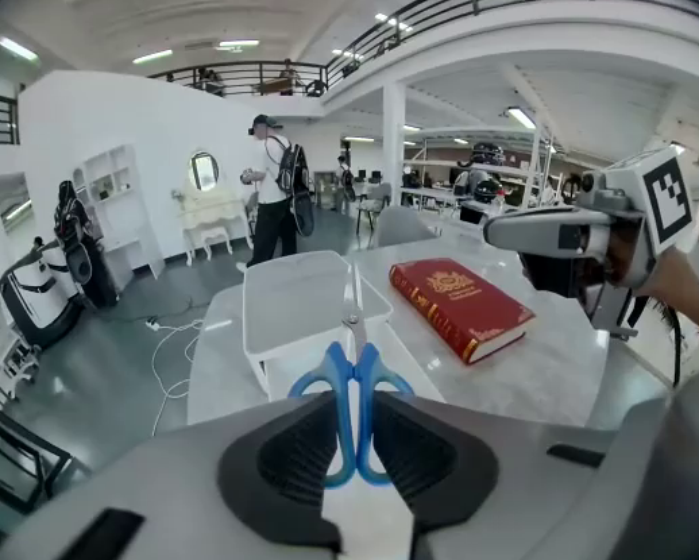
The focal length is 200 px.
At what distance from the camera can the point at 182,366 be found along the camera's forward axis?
1.071 metres

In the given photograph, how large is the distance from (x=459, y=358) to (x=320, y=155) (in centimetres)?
619.2

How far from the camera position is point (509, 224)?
142 mm

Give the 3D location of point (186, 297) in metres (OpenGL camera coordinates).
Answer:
(-1.706, -0.160, -1.809)

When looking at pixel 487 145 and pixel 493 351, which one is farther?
pixel 487 145

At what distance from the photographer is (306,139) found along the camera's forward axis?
4848 millimetres

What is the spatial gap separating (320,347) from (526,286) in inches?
23.30

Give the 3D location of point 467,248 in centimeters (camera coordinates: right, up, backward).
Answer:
(45.2, 12.4, -71.7)

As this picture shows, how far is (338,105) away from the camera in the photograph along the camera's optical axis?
11.678ft

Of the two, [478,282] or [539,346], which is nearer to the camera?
[539,346]

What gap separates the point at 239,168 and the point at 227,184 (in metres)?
0.305

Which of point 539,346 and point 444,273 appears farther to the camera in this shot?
point 444,273

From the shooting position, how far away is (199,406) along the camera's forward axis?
22.0 centimetres

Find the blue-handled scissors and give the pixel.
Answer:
(352,383)

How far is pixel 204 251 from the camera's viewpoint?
2.929 meters

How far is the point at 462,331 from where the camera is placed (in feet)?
0.916

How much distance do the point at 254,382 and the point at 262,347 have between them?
9.4 cm

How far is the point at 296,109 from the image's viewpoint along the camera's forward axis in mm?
3777
